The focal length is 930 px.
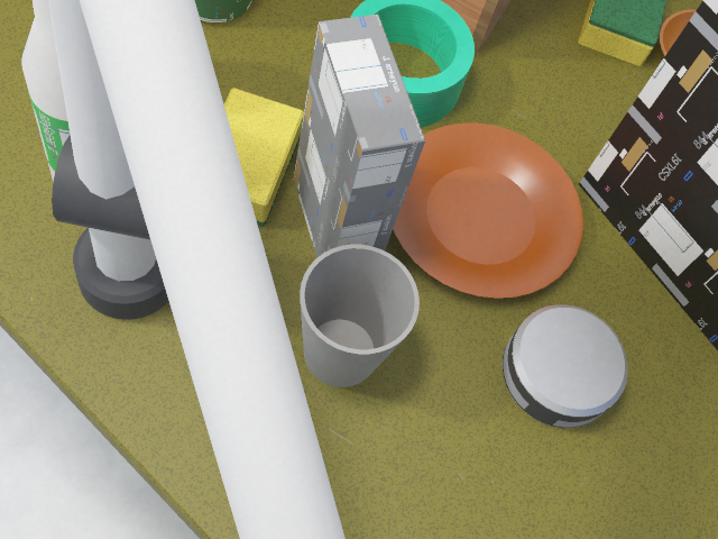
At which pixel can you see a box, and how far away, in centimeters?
(355, 137), 53.9 centimeters

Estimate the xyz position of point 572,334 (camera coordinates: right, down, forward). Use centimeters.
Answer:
(15.3, 4.6, 66.4)

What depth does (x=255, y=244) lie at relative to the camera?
14.09 inches

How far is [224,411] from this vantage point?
1.171 ft

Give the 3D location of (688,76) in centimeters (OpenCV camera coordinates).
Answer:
(21.8, -12.7, 61.3)

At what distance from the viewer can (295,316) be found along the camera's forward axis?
677mm

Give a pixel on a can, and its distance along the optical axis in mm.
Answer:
(564, 366), 652 mm

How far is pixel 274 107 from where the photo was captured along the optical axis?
2.342ft

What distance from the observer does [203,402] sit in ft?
1.195

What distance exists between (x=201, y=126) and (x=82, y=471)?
1025 millimetres

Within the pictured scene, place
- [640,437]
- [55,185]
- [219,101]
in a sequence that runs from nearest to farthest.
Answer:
[219,101] < [55,185] < [640,437]

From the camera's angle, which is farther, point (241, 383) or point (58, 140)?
point (58, 140)

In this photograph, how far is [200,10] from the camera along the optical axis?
76.8 cm

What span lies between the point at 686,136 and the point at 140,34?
0.432m

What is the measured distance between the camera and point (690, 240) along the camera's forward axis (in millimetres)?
684

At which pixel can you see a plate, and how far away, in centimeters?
(489, 212), 73.7 centimeters

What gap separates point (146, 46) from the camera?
1.095 feet

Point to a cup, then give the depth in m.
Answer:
[355, 312], 0.666 m

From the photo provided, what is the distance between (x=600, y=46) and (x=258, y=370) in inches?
23.16

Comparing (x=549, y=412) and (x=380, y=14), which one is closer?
(x=549, y=412)

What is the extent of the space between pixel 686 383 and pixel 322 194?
1.017 feet
